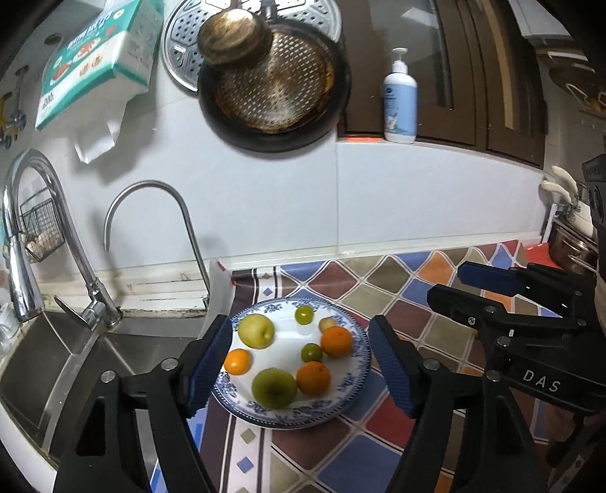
> Relative to the camera, is the green apple at 274,387 farther off than the yellow-green apple at 256,331? Return JSON.
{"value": false}
> Which is further off, the dark pan at 272,88 or the point at 161,381? Return JSON.
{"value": "dark pan at 272,88"}
> does the pump bottle at 400,99 sit closer to the lens than the blue-and-white plate at 355,383 does
Return JSON.
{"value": false}
> How far back from the lens is the point at 232,314? (in inches) Roughly is fine. Return JSON.
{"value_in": 14}
> Hey, which is nearer the camera, the point at 202,399 or the point at 192,131? Return JSON.
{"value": "point at 202,399"}
> In this picture, how far from the camera is the point at 244,123? (in inches) Roughly is fine. Return JSON.
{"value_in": 11}
